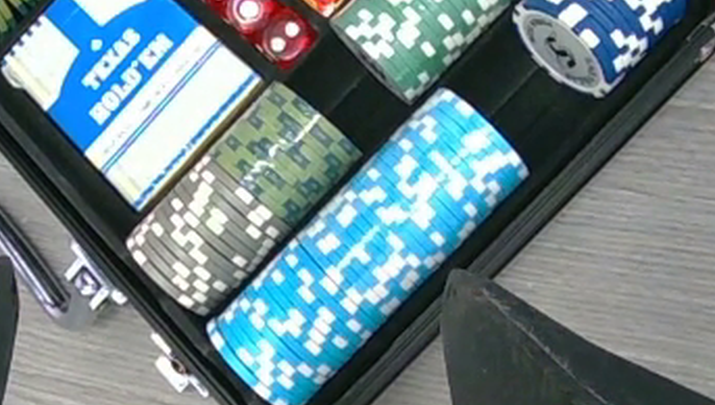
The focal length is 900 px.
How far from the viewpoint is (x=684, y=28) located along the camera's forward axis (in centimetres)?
29.0

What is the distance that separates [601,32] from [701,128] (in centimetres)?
5.8

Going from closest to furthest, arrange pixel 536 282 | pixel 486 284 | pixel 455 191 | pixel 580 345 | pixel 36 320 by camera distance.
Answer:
pixel 580 345
pixel 486 284
pixel 455 191
pixel 536 282
pixel 36 320

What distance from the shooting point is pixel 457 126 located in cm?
28.0

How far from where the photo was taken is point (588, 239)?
1.026ft

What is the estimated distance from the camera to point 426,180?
27.8 centimetres

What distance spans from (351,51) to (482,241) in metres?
0.083

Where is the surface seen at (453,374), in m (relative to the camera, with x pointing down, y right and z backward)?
(0.027, 0.015, -0.146)

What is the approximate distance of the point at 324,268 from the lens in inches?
10.97

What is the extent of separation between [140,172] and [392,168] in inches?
3.78

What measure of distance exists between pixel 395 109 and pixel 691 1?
0.096 meters

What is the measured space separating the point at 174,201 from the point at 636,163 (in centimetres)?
15.5

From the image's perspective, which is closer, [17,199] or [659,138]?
[659,138]

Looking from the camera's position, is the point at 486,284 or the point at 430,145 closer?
the point at 486,284

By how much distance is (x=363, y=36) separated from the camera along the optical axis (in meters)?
0.292

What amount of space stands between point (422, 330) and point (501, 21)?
0.106 m

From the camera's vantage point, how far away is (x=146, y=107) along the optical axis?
1.061 ft

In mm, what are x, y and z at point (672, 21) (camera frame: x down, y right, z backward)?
(-55, 94, -286)

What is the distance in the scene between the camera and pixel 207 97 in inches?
12.56

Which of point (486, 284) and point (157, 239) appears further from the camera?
point (157, 239)

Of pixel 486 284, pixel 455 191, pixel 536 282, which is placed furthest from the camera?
pixel 536 282

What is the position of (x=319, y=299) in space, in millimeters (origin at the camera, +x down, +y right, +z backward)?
(30, -12, -277)

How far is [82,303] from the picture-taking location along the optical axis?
0.336 m
